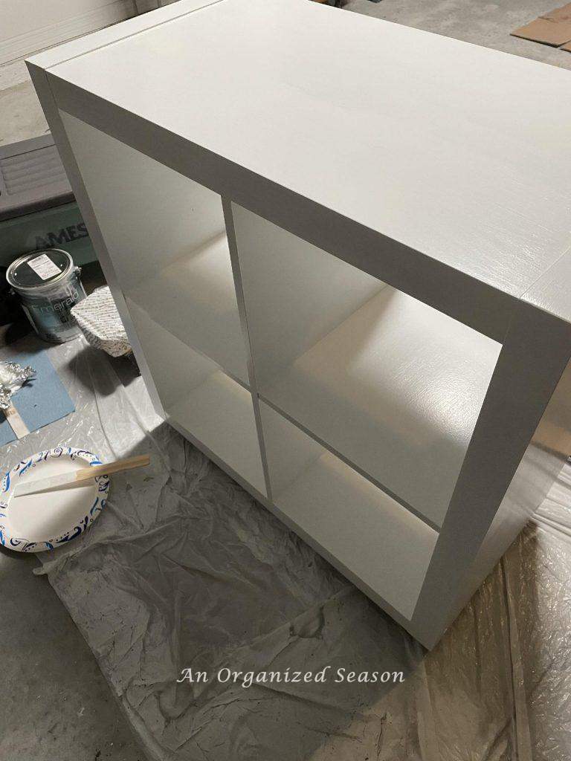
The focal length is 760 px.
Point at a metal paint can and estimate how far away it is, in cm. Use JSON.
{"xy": [48, 292], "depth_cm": 184.9}
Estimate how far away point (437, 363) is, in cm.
125.7
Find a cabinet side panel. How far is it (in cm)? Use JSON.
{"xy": [89, 221], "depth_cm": 133.0}
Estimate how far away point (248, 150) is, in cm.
97.9
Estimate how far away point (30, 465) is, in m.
1.677
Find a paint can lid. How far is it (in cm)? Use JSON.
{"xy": [39, 268], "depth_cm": 187.9}
